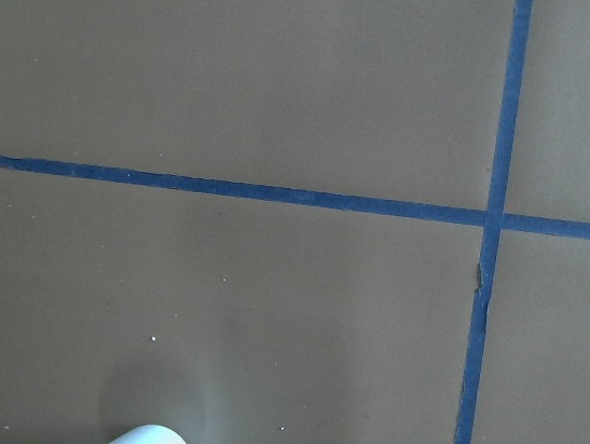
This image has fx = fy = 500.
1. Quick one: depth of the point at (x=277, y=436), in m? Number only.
0.34
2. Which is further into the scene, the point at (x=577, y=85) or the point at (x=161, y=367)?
point at (x=161, y=367)
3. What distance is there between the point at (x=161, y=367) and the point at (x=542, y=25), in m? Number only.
0.34
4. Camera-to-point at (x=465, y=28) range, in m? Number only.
0.31
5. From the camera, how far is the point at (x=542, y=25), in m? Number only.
0.31
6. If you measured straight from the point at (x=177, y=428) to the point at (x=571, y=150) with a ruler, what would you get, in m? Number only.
0.32
